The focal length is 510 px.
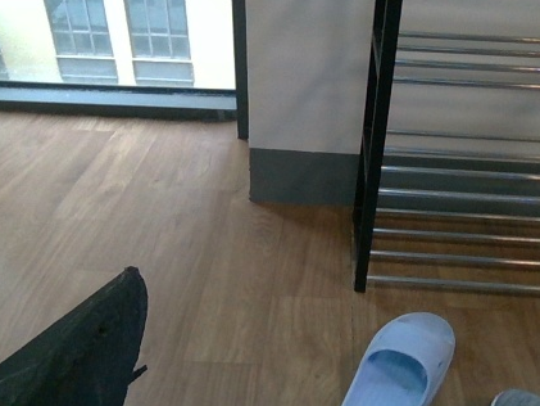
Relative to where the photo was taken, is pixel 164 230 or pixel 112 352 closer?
pixel 112 352

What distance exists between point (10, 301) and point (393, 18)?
2.236 ft

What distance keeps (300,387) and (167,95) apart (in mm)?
994

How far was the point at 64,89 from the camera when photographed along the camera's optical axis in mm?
1503

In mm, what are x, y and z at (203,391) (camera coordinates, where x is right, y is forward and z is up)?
(-83, 663, -237)

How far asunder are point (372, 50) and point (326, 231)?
0.320m

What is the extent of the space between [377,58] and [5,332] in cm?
63.1

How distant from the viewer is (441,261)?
829 mm

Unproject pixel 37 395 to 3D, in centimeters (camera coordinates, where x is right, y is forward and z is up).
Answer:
(-3.0, 6.9, -2.5)

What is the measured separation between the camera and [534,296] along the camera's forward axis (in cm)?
75.7

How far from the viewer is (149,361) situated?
2.309 feet

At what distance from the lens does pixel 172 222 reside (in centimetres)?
95.0

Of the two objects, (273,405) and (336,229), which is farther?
(336,229)

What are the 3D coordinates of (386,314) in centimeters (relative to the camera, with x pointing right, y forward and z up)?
(17.2, 74.9, -16.2)

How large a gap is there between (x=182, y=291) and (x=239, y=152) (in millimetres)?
453

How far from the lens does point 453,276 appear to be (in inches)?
31.74

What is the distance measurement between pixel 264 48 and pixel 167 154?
0.459 meters

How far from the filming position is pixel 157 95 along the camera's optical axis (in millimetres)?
1437

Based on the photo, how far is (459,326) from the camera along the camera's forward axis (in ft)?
2.380

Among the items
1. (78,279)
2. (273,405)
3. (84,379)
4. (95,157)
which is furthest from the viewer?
(95,157)

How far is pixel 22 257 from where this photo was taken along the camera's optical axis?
2.921ft

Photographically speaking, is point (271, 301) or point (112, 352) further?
point (271, 301)

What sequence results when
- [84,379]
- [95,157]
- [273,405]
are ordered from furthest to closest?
1. [95,157]
2. [273,405]
3. [84,379]
